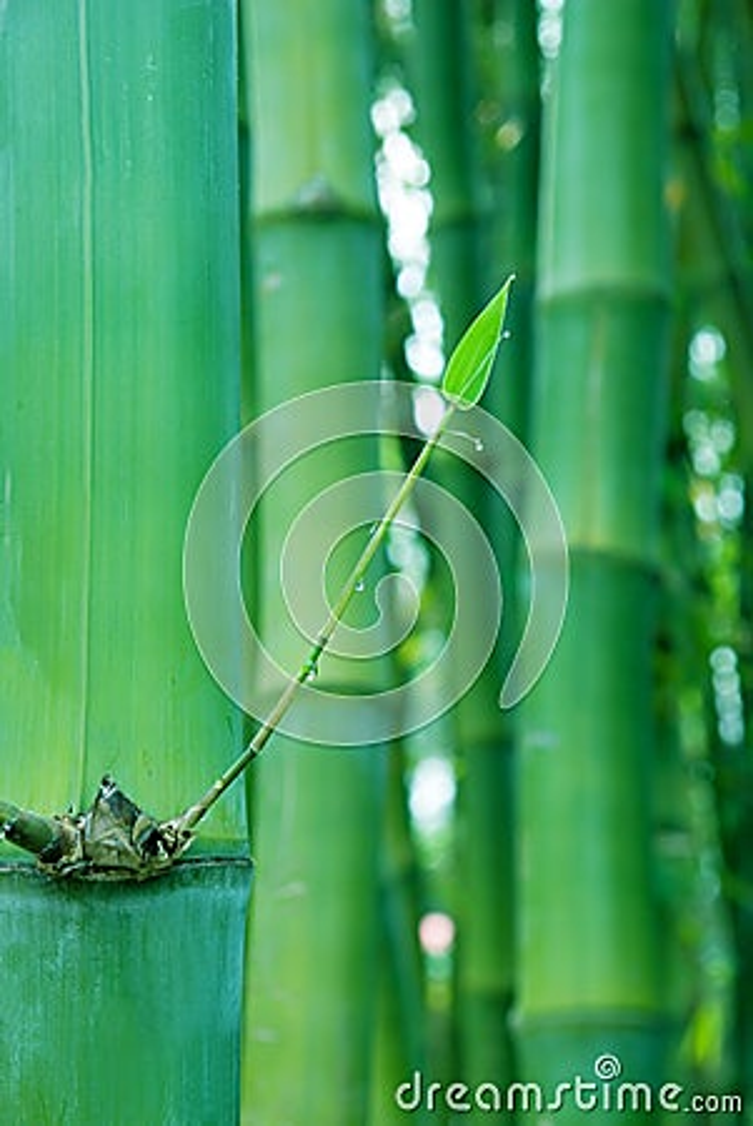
What's the grasp width for the pointed green leaf near <476, 351>? [millimeters] Tell me briefly.
=> Around 13 millimeters across.
How big is the pointed green leaf near <476, 351> along its longest side? [millimeters] Answer in a sentence.
=> I make the pointed green leaf near <476, 351> about 47 millimeters.
The slender bamboo sprout near <461, 396>: how long? [millimeters] Tell me briefly.
=> Somewhere around 217 millimeters.
What distance is there between the slender bamboo sprout near <461, 396> and the pointed green leaf near <476, 351>? [millimeters] Tell me briefly.
=> About 16 millimeters, straight-line.
Estimate how far from the lens the slender bamboo sprout near <461, 396> is. [millimeters] Tell me briefly.
=> 1021 millimeters from the camera.
